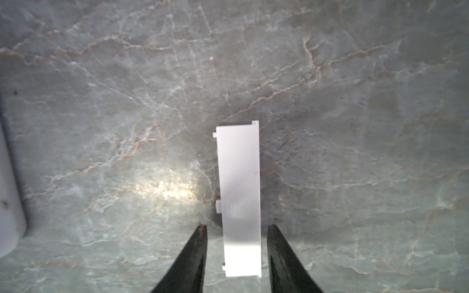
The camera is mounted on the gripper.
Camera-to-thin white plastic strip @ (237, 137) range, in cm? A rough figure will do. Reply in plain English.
The thin white plastic strip @ (237, 137) sits about 9 centimetres away.
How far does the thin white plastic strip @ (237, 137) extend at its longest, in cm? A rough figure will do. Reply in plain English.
I'd put the thin white plastic strip @ (237, 137) at 10 centimetres.
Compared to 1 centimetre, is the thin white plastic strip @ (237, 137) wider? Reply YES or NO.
YES
